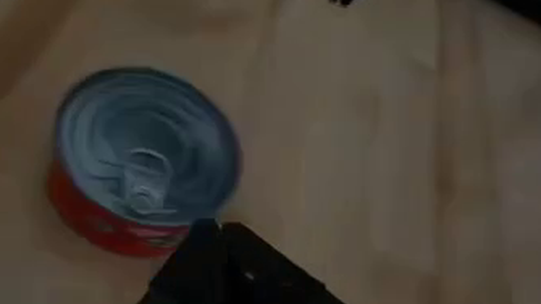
Q: Need the closer of the lone tin at pixel (142, 162) and pixel (410, 146) to the camera.
A: the lone tin at pixel (142, 162)
Q: Give the 3D distance separating the lone tin at pixel (142, 162) and pixel (410, 146).
A: 201 millimeters
Q: In the actual world, pixel (60, 257) is how far from pixel (217, 261)?
A: 151 millimeters
Q: What depth does the camera see pixel (50, 122) at?
A: 246 millimeters
